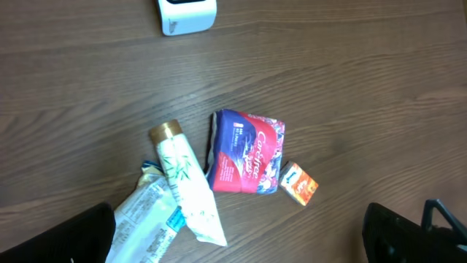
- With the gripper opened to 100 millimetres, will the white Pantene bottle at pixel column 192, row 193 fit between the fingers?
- yep
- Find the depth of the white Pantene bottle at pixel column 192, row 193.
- Close to 36 centimetres.
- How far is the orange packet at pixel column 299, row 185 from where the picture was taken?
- The camera is 46 centimetres from the orange packet at pixel column 299, row 185.
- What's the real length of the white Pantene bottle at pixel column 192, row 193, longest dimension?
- 20 centimetres end to end.
